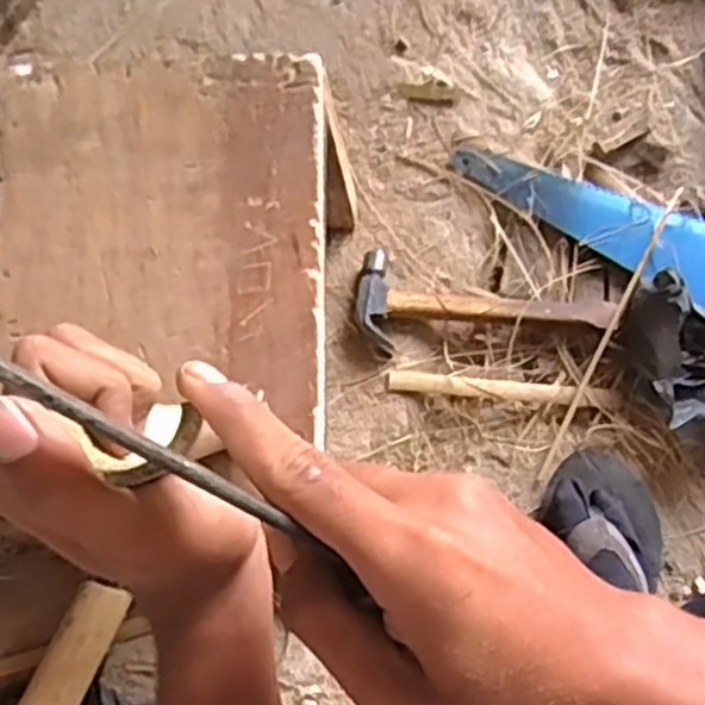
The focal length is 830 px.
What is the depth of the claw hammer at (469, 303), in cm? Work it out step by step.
Opposite edges: (359, 272), (609, 330)
True size parallel to the image plane ≈ 24.0 cm
Size in the image = √((609 − 359)² + (330 − 272)²) = 257 px
Depth = focal length × true size / size in the image = 830 × 24.0 / 257 = 77.5 cm
